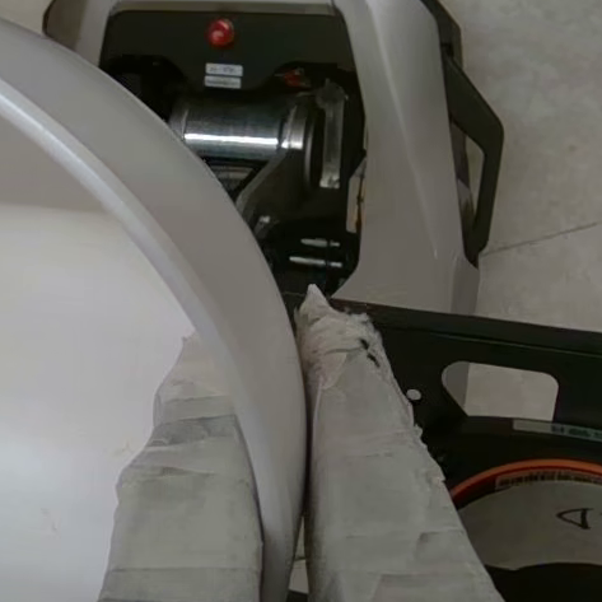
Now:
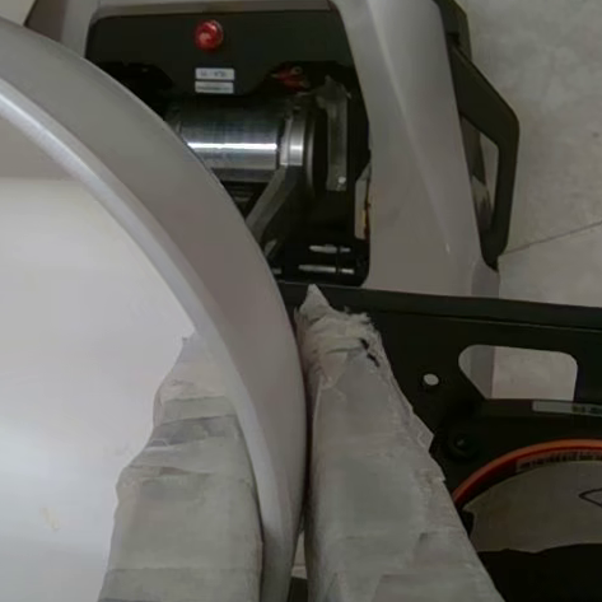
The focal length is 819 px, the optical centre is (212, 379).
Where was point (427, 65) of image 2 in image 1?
[421, 72]
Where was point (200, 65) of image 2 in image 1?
[210, 60]
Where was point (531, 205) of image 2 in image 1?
[510, 211]
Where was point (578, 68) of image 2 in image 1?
[559, 84]
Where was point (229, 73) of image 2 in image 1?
[237, 69]
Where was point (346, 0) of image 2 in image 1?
[351, 8]
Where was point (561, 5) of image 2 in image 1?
[546, 26]
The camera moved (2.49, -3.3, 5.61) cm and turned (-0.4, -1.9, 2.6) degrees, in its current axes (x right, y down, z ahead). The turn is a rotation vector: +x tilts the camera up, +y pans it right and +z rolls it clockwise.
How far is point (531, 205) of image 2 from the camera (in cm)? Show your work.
In image 1: (510, 211)
Lens distortion: small
Corrected for the turn = (510, 211) rotated by (0.4, 1.9, -2.6) degrees = (533, 189)
Shift in y = 189 - 205 = -16 px
Pixels from centre = 189 - 379 = -190 px
Depth = (focal length * move down - pixels from centre * move ahead) / shift = (819 * (-3.3) - (-190) * 5.61) / (-16) = (-2702.7 - (-1065.9)) / (-16) = -1636.8 / (-16) = 102.3 cm
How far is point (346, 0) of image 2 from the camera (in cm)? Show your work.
In image 1: (351, 8)
Lens distortion: small
Corrected for the turn = (351, 8) rotated by (0.4, 1.9, -2.6) degrees = (362, -8)
Shift in x = 362 - 346 = 16 px
Pixels from centre = 362 - 212 = 150 px
Depth = (focal length * move right - pixels from centre * move ahead) / shift = (819 * 2.49 - 150 * 5.61) / 16 = (2039.31 - 841.5) / 16 = 1197.81 / 16 = 74.9 cm
